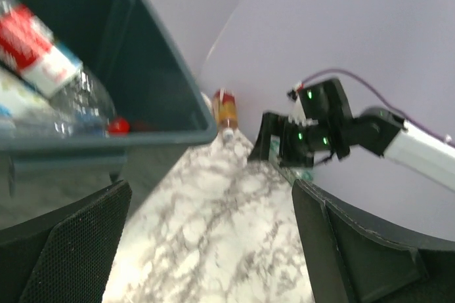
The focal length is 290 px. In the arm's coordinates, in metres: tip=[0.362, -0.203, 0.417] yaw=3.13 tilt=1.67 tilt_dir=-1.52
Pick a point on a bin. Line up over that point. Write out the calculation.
Bin: pixel (102, 21)
Going straight down, the gripper lands: below the image
Gap right in the image ≈ -0.138 m
Gap up in the image ≈ 0.362 m
Image right, in the arm's axes = (cos(yaw), sin(yaw)) = (cos(3.13), sin(3.13)) = (-1.000, 0.012)
Image up, in the arm's axes = (-sin(yaw), cos(yaw)) = (-0.012, -1.000)
Move = gap right * image right + gap up * image up = -0.138 * (-1.000, 0.012) + 0.362 * (-0.012, -1.000) = (0.134, -0.364) m
Target = tip + move = (0.362, -0.203) + (0.134, -0.364) = (0.496, -0.567) m
Distance to move = sqrt(0.134^2 + (-0.364)^2) = 0.388 m
Already lined up (within 0.02 m)? 0.388 >= 0.02, so no
